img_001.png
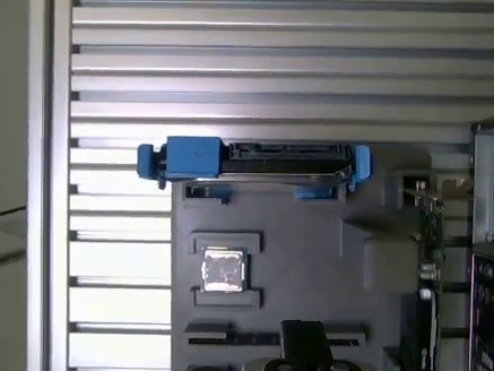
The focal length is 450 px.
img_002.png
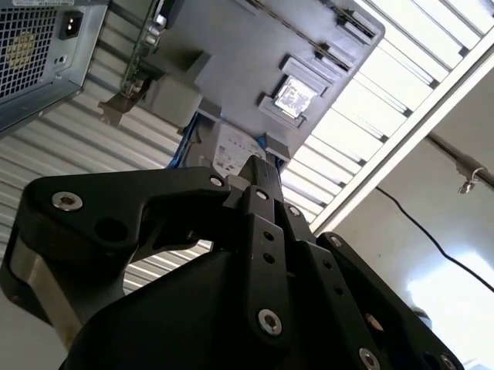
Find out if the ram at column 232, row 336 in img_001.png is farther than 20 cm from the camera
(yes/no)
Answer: yes
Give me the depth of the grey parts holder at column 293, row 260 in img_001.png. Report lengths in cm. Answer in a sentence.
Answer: The grey parts holder at column 293, row 260 in img_001.png sits about 36.9 cm away.
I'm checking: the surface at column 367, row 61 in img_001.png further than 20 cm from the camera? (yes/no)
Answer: yes
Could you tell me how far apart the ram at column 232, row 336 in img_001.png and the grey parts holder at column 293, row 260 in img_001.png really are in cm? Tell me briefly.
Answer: Approximately 7.9 cm.
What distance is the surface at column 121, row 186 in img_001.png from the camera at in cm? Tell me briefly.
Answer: About 38.6 cm from the camera.
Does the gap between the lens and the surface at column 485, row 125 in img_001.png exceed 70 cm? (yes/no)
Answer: no
